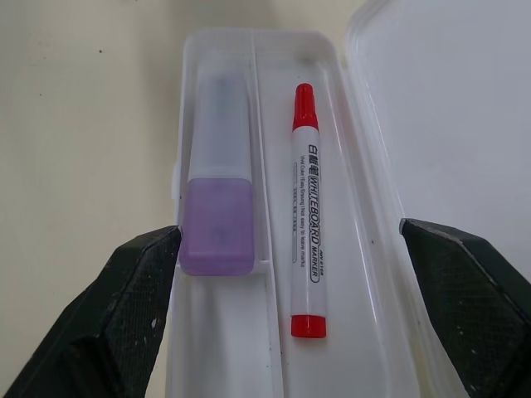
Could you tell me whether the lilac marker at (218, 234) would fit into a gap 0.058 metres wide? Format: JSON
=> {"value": true}
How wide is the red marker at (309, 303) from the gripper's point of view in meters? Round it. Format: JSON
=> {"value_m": 0.01}
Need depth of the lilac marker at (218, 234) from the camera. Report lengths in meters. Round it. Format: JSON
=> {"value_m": 0.13}
